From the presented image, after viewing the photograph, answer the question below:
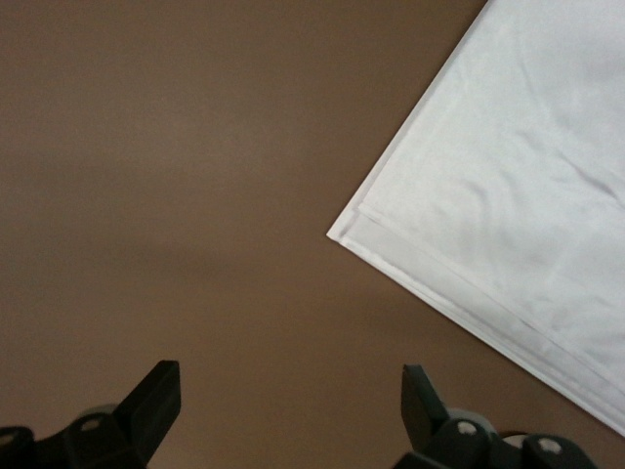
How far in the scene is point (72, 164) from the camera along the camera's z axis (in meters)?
0.410

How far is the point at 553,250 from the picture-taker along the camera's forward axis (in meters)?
0.375

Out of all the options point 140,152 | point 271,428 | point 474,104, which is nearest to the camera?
point 474,104

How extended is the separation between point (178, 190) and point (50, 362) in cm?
26.5

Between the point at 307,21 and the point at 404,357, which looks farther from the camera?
the point at 404,357

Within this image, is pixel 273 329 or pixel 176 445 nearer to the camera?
pixel 273 329

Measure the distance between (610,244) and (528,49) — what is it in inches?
8.09

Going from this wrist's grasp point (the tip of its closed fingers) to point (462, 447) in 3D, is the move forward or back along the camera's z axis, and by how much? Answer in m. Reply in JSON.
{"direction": "back", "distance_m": 0.066}

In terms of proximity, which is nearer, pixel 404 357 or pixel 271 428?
pixel 404 357

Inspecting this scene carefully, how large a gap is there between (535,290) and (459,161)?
0.501 ft

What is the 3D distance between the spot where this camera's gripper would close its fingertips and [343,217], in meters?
0.243

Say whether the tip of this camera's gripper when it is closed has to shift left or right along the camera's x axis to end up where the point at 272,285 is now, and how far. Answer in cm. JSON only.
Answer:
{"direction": "left", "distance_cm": 3.5}

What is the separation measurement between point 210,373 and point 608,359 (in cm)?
42.3

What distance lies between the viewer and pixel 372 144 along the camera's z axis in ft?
1.241

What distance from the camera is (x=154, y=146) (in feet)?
1.309

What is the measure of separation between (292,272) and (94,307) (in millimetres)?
235

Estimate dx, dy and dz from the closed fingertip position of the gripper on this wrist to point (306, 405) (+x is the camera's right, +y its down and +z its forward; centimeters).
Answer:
(0.0, 12.5, 25.9)

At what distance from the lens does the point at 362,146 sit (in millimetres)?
379

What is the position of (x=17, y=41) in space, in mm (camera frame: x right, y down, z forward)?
(-314, -207, 397)

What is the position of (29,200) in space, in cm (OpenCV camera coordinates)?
(-32.0, -4.2, 42.0)

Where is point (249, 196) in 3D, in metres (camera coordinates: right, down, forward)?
(-0.069, -0.044, 0.397)

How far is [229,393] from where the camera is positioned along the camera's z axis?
430 millimetres

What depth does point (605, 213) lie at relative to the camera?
1.200ft

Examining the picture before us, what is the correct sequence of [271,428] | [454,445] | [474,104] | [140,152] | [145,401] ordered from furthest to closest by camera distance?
1. [271,428]
2. [140,152]
3. [474,104]
4. [145,401]
5. [454,445]

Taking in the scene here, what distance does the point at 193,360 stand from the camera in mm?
428

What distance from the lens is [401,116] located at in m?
0.372

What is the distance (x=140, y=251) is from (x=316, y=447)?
29.7 cm
